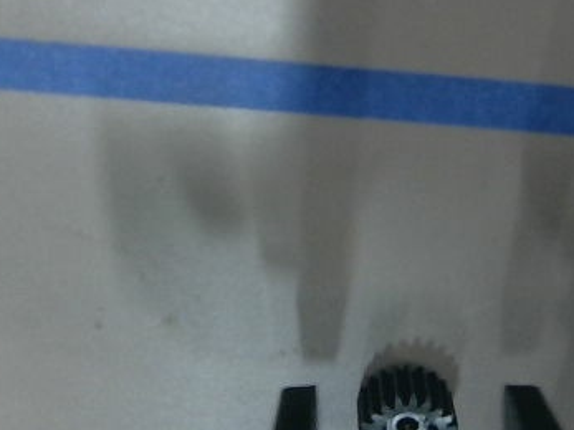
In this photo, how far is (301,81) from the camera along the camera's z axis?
5.60 inches

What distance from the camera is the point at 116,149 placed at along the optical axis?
0.151 m

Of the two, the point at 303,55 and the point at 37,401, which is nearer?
the point at 303,55

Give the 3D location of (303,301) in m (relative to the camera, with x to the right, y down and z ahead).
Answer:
(0.004, 0.018, 0.165)

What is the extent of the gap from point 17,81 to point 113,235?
0.035 metres

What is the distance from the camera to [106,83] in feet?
0.473

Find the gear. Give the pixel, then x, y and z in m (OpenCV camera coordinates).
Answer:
(411, 429), at (0.027, 0.047, 0.172)

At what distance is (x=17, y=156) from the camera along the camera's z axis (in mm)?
152

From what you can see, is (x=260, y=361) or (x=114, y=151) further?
(x=260, y=361)

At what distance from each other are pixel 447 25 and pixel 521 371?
0.081 meters

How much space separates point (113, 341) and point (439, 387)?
7.2 cm

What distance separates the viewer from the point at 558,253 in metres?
0.156

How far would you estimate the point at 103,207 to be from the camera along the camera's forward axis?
156mm

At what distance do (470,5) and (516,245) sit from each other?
5.1cm

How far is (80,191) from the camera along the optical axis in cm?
15.5

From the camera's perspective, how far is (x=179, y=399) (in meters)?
0.178

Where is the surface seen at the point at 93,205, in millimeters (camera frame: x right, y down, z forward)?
(-38, -2, 156)

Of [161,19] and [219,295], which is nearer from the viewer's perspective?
[161,19]
